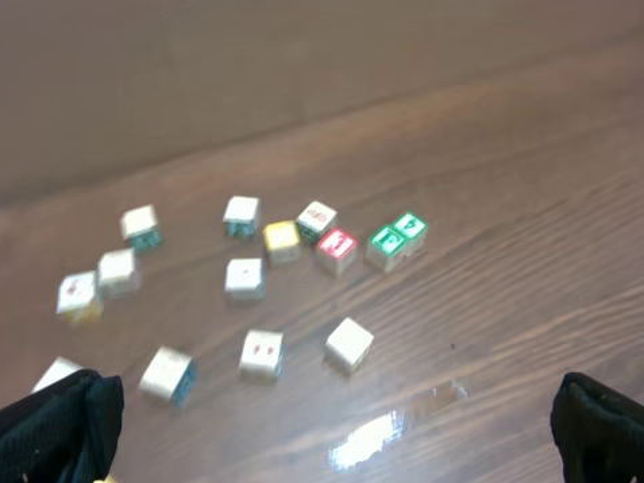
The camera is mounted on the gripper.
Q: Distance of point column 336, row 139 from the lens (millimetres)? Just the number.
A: 583
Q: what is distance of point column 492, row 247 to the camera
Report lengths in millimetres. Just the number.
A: 478
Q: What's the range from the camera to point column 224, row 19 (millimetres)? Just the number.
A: 461
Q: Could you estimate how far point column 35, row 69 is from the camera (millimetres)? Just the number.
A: 427
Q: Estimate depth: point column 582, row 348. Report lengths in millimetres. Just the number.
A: 408
